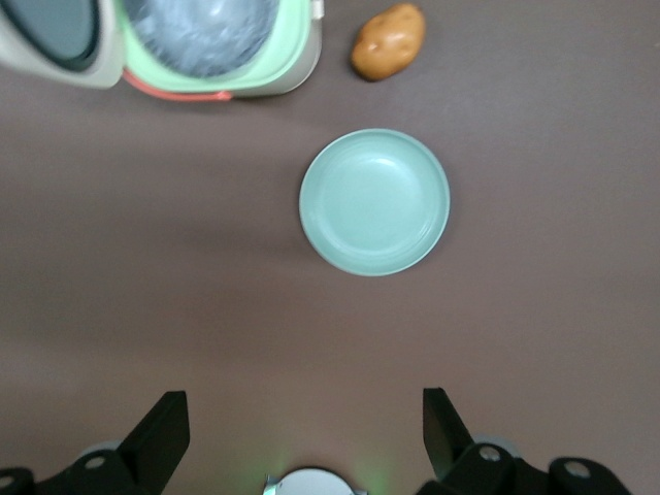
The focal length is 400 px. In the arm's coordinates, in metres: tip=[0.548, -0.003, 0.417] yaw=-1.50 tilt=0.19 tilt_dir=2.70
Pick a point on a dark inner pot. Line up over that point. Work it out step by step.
Dark inner pot: at (201, 31)
Going straight down, the gripper lands at: (356, 199)
Offset right in the picture ~ -0.131 m
Offset up in the picture ~ 0.181 m
Picture right, in the arm's axes = (cos(yaw), sin(yaw)) = (cos(-1.50), sin(-1.50)) = (0.071, -0.997)
Picture up, in the arm's axes = (-sin(yaw), cos(yaw)) = (0.997, 0.071)
Move = offset right * picture right + offset up * picture up = -0.131 * (0.071, -0.997) + 0.181 * (0.997, 0.071) = (0.171, 0.143) m
Target = tip + move = (0.548, -0.003) + (0.171, 0.143) = (0.719, 0.140) m
Length of the move = sqrt(0.171**2 + 0.143**2) = 0.223 m
Lined up before moving (within 0.02 m)? 0.223 >= 0.02, so no
